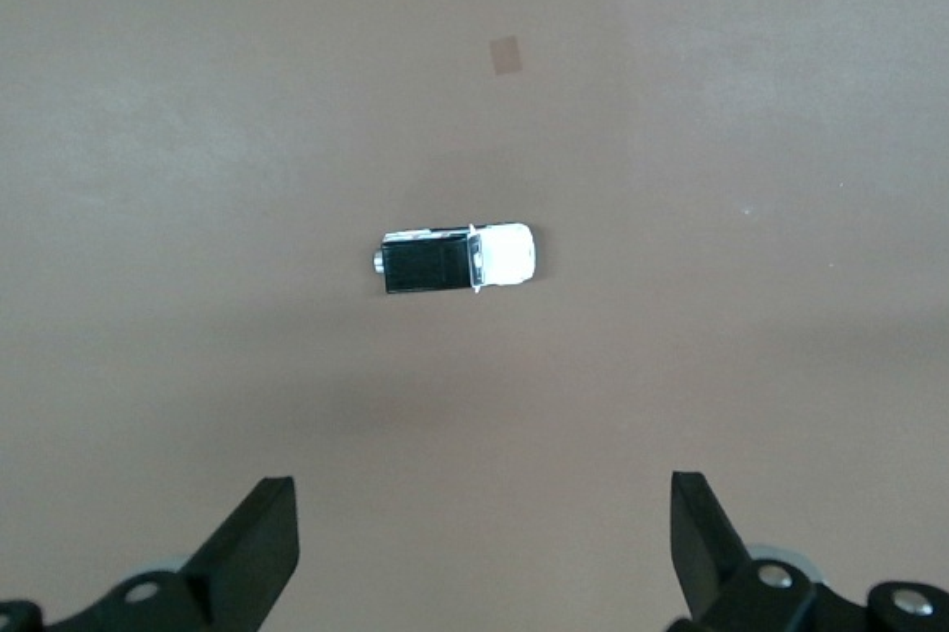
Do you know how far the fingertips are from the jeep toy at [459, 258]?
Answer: 364 mm
